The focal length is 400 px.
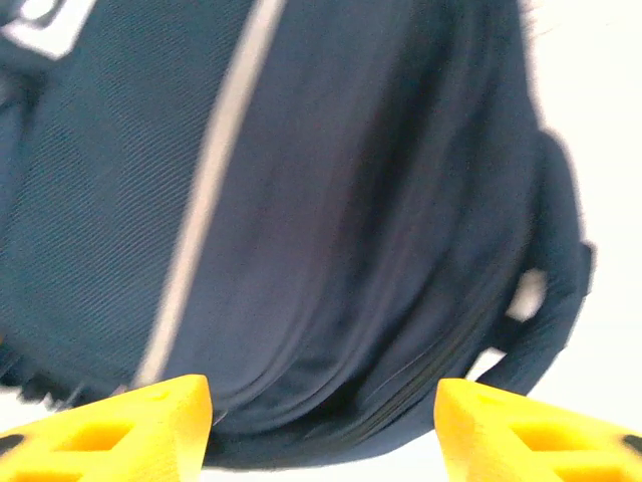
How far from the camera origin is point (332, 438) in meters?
0.177

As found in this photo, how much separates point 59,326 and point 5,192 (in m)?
0.073

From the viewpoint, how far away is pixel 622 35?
0.704 feet

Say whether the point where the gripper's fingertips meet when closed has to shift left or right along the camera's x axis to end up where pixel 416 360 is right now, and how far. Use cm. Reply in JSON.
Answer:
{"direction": "right", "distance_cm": 4.2}

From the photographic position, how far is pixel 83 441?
2.75 inches

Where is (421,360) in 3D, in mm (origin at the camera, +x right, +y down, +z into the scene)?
(44, 52, 174)

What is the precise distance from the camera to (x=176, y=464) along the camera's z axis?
0.245 ft

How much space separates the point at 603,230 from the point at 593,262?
0.060 ft

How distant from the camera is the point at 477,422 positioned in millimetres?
70

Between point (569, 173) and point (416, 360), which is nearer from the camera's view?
point (416, 360)

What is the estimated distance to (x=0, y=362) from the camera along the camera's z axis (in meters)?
0.218

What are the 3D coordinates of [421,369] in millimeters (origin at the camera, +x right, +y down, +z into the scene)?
(44, 55, 174)

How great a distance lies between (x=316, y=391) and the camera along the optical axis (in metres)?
0.172

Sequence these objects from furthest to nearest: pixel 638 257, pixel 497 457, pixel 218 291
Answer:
pixel 638 257 → pixel 218 291 → pixel 497 457

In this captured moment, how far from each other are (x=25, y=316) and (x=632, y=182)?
31.6 centimetres

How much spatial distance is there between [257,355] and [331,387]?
3.6 centimetres

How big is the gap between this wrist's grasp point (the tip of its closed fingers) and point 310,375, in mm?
82

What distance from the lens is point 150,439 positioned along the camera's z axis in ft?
0.211

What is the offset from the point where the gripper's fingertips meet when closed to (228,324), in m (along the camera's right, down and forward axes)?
(-0.039, -0.002, 0.072)

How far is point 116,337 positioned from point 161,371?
26 mm

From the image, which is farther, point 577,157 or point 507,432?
point 577,157

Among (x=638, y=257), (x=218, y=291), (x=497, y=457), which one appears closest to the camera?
(x=497, y=457)

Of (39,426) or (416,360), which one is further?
(416,360)

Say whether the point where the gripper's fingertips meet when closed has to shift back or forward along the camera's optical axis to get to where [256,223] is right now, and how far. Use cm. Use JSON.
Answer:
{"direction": "forward", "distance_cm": 6.9}

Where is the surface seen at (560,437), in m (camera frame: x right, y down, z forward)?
(0.042, 0.034, 0.069)

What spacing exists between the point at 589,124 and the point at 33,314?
30.3cm

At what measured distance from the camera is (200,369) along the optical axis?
6.63 inches
